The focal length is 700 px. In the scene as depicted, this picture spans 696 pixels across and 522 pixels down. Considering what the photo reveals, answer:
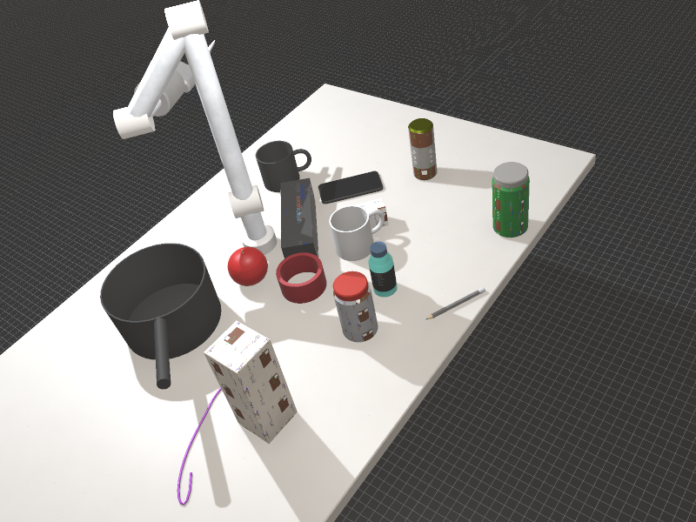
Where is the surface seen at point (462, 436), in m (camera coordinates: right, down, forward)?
(0.327, 0.500, 1.995)

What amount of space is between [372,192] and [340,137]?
23.9 cm

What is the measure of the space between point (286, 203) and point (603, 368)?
45.74 inches

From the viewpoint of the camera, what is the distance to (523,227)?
1.37 meters

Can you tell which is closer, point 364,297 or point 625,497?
point 364,297

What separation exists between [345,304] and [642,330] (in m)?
1.33

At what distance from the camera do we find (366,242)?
1.39 meters

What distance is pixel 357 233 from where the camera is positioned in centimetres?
136.5

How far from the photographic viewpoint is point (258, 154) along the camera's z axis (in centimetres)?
160.1

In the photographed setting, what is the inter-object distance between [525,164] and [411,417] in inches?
34.51

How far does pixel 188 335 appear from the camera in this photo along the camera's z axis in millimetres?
1286

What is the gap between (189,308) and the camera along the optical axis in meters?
1.25

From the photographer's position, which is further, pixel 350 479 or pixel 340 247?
pixel 340 247

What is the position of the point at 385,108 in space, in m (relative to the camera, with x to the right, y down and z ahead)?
(0.097, -0.390, 1.786)

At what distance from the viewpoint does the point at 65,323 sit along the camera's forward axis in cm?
141.9

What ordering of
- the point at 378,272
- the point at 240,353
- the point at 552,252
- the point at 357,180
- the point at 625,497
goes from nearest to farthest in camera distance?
the point at 240,353 < the point at 378,272 < the point at 357,180 < the point at 625,497 < the point at 552,252

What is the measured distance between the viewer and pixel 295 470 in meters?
1.10
